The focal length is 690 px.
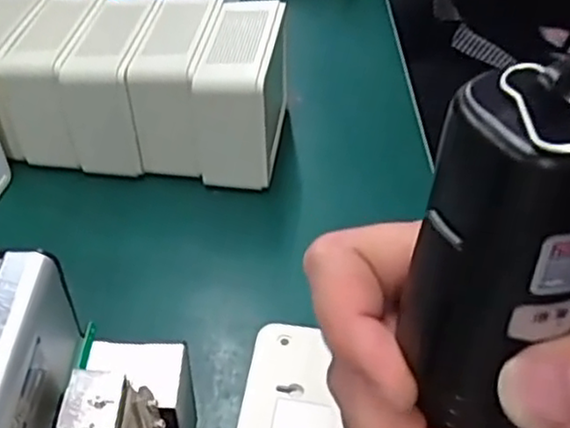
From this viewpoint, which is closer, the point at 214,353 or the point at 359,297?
the point at 359,297

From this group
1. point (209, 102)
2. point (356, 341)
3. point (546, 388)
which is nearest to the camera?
point (546, 388)

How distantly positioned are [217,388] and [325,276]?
258mm

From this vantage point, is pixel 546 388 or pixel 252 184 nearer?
pixel 546 388

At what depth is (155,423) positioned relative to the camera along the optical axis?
0.32 m

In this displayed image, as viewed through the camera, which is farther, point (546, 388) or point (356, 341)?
point (356, 341)

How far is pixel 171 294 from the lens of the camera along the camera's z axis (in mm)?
488

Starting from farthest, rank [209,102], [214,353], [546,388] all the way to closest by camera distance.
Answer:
[209,102], [214,353], [546,388]

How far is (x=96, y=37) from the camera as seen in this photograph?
56.6 cm

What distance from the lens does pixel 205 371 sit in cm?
43.3

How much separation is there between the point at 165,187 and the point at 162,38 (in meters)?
0.14

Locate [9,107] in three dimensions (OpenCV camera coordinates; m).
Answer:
(-0.227, -0.088, 0.549)

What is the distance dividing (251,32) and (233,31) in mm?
16

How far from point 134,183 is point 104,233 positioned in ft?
0.22

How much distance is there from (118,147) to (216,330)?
0.19 metres

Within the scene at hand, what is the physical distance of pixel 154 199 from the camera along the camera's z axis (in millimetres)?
567

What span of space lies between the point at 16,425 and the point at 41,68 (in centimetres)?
33.8

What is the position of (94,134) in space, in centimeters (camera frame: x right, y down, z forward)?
(-15.7, -6.5, 55.5)

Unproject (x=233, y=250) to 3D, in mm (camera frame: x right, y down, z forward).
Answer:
(-40, 28, 527)

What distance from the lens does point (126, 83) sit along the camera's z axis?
520mm

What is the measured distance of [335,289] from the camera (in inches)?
7.40

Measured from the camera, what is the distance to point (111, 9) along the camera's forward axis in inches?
23.67

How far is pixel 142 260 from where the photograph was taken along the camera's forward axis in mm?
509
